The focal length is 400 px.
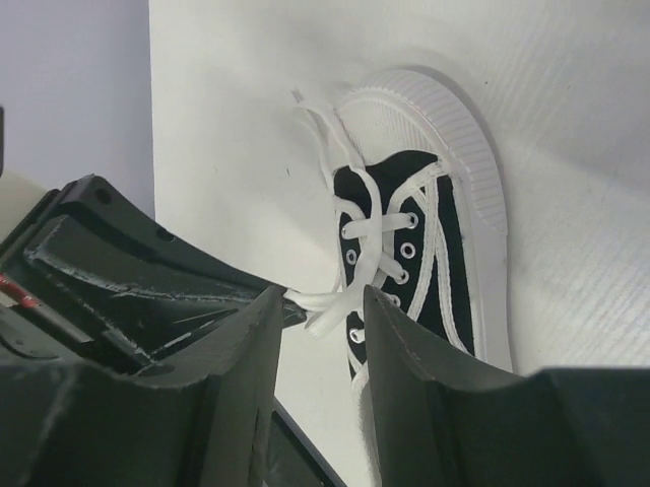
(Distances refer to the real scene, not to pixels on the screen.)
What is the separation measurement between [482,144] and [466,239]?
1.98 inches

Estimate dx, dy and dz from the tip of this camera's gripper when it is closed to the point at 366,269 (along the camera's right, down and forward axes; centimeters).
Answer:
(2.3, -0.6, 6.5)

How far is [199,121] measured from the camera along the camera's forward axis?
17.21 inches

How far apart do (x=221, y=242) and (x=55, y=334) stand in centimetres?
29.9

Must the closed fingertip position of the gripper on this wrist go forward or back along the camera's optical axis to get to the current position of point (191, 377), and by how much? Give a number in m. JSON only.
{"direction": "back", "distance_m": 0.083}

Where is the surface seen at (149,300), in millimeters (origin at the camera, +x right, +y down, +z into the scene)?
(-86, 25, 192)

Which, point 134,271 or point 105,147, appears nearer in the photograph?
point 134,271

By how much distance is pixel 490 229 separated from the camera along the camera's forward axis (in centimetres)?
20.1

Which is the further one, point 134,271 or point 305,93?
point 305,93

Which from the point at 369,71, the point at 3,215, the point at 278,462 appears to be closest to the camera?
the point at 3,215

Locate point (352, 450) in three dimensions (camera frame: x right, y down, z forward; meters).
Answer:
(0.026, 0.192, 0.373)

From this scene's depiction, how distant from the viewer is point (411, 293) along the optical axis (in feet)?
0.67

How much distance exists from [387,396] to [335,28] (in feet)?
0.83

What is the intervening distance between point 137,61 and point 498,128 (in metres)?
0.53

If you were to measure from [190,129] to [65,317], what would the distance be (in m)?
0.34

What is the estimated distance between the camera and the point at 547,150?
0.621 ft

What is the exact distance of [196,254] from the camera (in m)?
0.20

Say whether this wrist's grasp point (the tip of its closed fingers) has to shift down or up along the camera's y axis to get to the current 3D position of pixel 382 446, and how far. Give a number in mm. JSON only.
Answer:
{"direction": "down", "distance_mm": 32}

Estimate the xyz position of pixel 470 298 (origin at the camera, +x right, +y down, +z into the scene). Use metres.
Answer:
(0.073, 0.025, 0.198)

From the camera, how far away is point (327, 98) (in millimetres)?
286

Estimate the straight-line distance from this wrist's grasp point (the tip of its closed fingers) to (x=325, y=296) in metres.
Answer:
0.05

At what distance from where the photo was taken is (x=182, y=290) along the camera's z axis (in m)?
0.18

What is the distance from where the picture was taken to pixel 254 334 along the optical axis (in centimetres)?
9.6

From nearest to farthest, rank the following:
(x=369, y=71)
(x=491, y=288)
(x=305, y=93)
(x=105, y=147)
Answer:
(x=491, y=288), (x=369, y=71), (x=305, y=93), (x=105, y=147)

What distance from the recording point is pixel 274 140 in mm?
344

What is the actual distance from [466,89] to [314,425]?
1.152 feet

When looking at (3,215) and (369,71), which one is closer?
(3,215)
